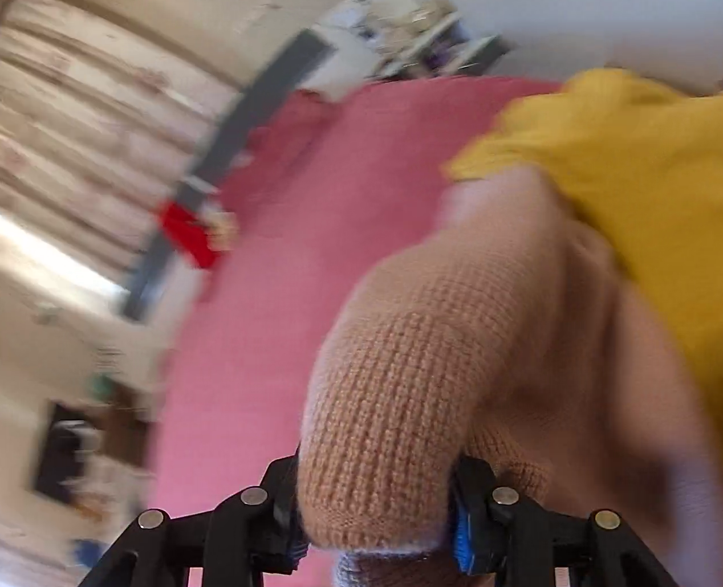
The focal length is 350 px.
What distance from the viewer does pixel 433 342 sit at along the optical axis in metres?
0.091

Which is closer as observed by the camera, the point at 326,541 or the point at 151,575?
the point at 151,575

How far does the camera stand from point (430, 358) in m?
0.089

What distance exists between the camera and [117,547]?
0.151 ft

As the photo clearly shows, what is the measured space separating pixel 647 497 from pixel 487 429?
12.0cm

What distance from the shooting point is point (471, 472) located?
80mm

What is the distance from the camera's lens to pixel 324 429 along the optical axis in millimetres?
84

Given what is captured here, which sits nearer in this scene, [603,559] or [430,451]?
[603,559]

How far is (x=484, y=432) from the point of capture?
9.6 cm

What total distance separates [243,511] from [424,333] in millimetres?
64

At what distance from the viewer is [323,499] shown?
0.238 ft

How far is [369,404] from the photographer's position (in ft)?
0.273

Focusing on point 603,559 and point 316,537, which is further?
point 316,537

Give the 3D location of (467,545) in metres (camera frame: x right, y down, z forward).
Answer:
(0.022, 0.053, 0.058)

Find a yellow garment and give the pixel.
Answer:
(670,211)

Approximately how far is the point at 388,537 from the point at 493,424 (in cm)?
5.2

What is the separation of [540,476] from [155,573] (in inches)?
4.20

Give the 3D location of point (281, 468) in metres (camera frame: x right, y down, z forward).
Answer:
(-0.022, 0.047, 0.086)
